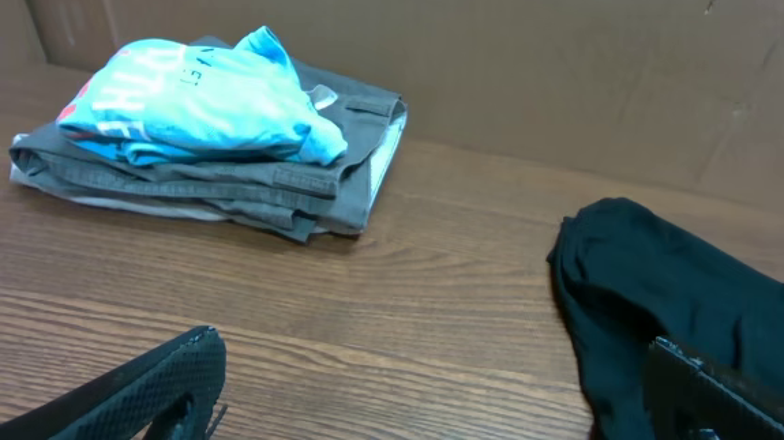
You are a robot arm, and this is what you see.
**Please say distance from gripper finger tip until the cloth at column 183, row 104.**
12.6 in

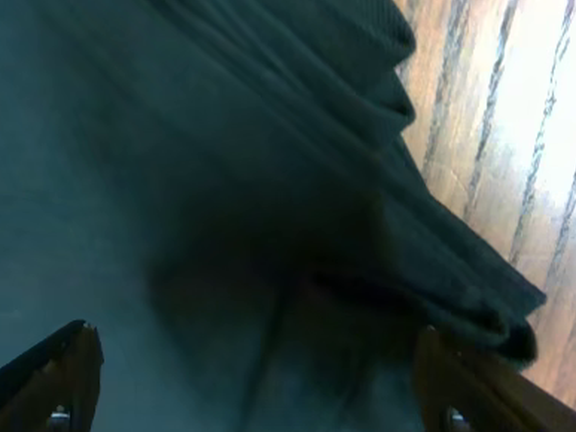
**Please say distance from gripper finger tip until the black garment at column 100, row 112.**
2.4 in

